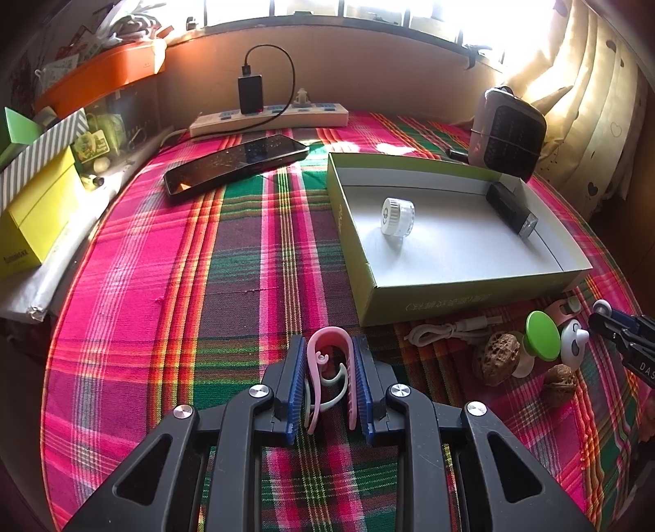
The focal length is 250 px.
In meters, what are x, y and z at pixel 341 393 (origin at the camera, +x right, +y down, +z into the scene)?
(0.006, 0.051, 0.104)

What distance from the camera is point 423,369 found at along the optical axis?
12.4 centimetres

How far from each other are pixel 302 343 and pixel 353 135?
31.8cm

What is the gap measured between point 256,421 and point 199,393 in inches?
2.46

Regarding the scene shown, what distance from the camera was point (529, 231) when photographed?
0.193 m

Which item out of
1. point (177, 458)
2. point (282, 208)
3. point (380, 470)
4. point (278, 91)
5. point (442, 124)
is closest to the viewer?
point (177, 458)

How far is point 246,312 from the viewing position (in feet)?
0.462

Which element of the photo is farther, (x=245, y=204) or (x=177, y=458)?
(x=245, y=204)

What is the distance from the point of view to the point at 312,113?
328mm

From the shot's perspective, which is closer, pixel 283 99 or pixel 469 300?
pixel 469 300

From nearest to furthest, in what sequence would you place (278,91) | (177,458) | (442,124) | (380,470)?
(177,458)
(380,470)
(278,91)
(442,124)

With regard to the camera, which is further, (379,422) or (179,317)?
(179,317)

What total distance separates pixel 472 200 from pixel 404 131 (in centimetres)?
22.3

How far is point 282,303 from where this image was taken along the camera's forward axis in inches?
5.74

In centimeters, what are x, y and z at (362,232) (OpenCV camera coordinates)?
(2.6, -3.4, 18.4)

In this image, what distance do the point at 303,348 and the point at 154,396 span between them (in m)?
0.091

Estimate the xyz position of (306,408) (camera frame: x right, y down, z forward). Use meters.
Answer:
(-0.009, 0.059, 0.103)

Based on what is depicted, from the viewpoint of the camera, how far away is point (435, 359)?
0.127m

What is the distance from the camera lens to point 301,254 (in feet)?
0.557

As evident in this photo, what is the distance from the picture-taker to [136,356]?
0.114 meters

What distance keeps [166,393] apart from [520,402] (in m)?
0.206

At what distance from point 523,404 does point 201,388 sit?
188mm

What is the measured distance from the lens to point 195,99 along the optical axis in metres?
0.381
